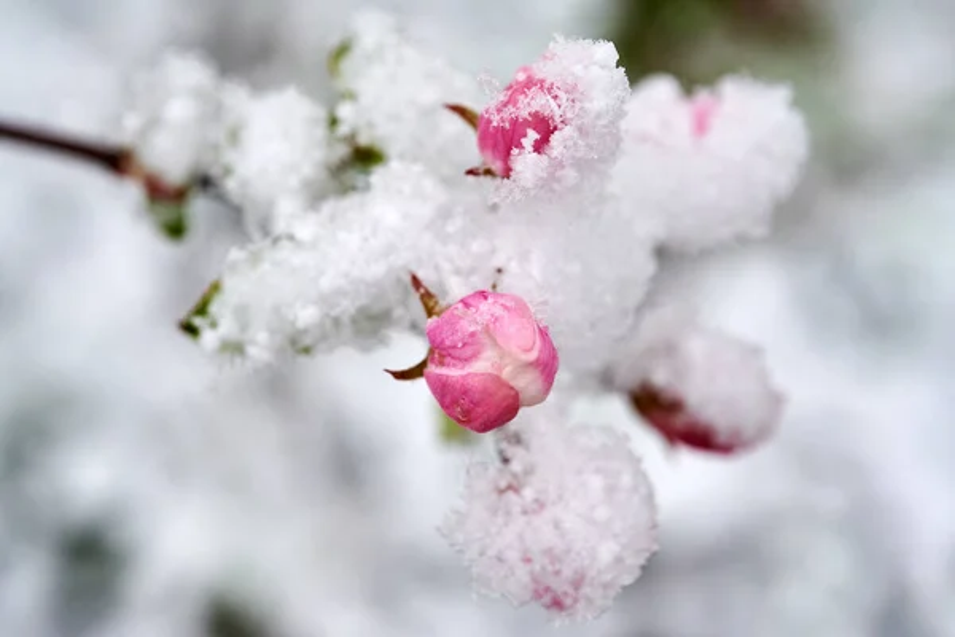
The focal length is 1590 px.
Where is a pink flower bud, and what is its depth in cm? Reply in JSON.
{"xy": [701, 424], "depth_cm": 16.2}
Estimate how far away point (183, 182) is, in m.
0.164
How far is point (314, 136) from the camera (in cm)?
15.1
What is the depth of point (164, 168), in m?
0.164
